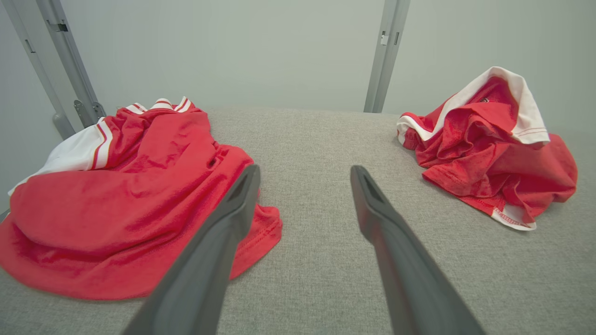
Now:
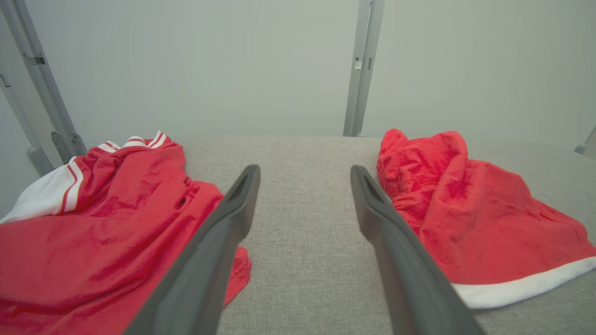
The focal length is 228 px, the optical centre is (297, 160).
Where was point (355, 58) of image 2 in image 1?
[382, 32]
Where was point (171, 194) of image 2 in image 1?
[200, 155]
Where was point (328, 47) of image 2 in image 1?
[354, 19]
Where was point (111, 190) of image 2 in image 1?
[140, 150]
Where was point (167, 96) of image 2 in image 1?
[188, 67]
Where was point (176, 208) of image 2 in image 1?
[207, 167]
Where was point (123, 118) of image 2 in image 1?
[143, 89]
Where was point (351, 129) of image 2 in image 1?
[372, 108]
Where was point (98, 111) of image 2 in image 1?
[120, 81]
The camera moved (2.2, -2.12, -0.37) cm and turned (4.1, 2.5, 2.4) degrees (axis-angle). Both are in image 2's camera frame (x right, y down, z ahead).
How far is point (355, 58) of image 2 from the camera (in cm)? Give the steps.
In image 1: (382, 32)
Lens distortion: small
With the camera's turn undone = (382, 32) rotated by (-4.1, -2.5, -2.4) degrees = (363, 51)
Shift in x = 363 - 355 = 8 px, too small to triangulate
Depth ≈ 61.7 cm
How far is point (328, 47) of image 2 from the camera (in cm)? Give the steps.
In image 1: (354, 19)
Lens distortion: small
With the camera's turn undone = (354, 19) rotated by (-4.1, -2.5, -2.4) degrees = (336, 40)
Shift in x = 336 - 328 = 8 px, too small to triangulate
Depth ≈ 60.3 cm
